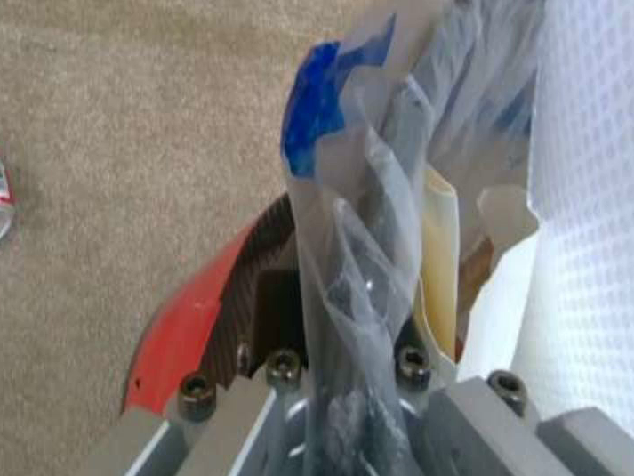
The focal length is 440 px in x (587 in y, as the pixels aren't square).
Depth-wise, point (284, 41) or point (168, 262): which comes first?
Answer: point (168, 262)
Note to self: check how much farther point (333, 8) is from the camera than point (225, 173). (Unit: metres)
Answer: around 0.154 m
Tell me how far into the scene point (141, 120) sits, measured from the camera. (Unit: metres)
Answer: around 0.464 m
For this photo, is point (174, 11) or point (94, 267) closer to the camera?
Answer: point (94, 267)
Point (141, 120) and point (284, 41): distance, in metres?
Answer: around 0.216 m
